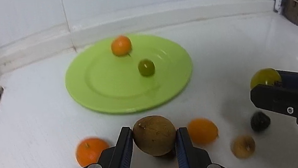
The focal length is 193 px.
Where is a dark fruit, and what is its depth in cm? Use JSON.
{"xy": [259, 121], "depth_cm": 21.6}
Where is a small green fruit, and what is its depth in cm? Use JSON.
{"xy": [146, 67], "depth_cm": 30.9}
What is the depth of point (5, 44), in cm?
35.0
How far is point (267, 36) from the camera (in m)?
0.44
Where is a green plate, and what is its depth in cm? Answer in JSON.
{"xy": [105, 90], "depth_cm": 29.7}
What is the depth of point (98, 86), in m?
0.31
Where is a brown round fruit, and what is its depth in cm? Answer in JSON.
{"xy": [154, 135], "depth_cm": 11.0}
